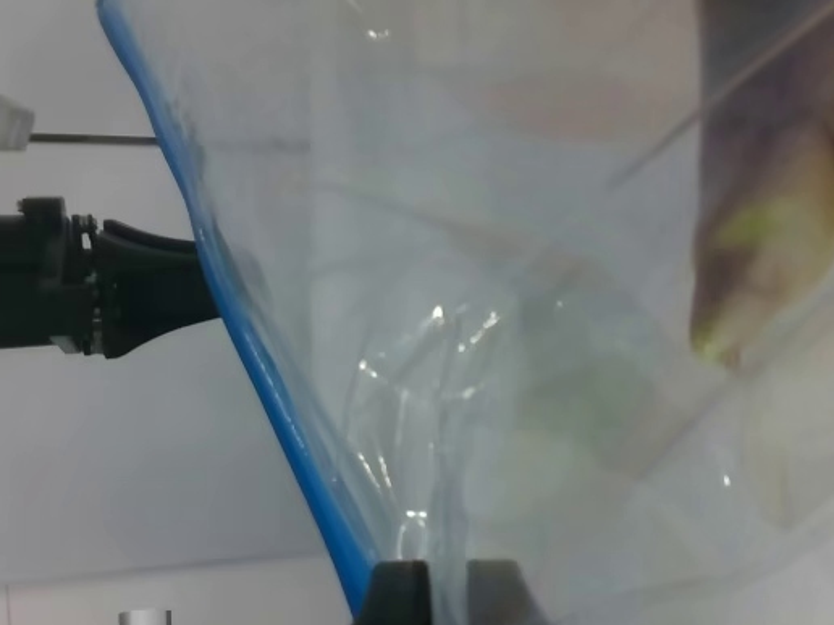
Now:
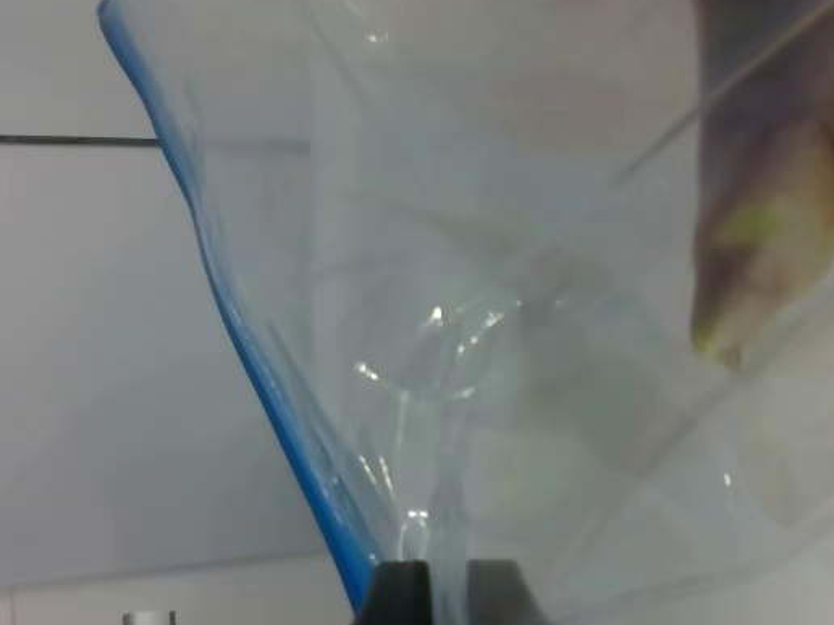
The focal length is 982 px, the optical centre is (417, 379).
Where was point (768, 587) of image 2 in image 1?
[765, 592]
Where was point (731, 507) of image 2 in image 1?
[728, 512]
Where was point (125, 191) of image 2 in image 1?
[121, 190]
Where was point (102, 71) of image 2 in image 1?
[98, 69]
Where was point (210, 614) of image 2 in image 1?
[207, 613]
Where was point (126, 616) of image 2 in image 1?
[122, 614]
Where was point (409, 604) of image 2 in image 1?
on the gripper
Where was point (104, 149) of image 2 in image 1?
[100, 147]
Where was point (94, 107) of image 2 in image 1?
[90, 105]
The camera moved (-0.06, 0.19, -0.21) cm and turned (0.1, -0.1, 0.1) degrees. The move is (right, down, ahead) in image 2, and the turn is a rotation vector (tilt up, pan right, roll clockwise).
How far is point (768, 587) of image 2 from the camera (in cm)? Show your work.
Match in image 1: (765, 592)
Lens distortion: small
Without the rotation = (765, 592) rotated by (-0.1, 0.1, -0.1) degrees = (767, 593)
Disparity in y = 593 − 587 = 6 px, too small to triangulate
Estimated depth ≈ 29.5 cm
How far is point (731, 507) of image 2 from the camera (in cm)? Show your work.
Match in image 1: (728, 512)
Lens distortion: small
Without the rotation = (728, 512) rotated by (-0.1, 0.1, -0.1) degrees = (730, 513)
Disparity in y = 513 − 507 = 6 px, too small to triangulate
Estimated depth ≈ 30.7 cm
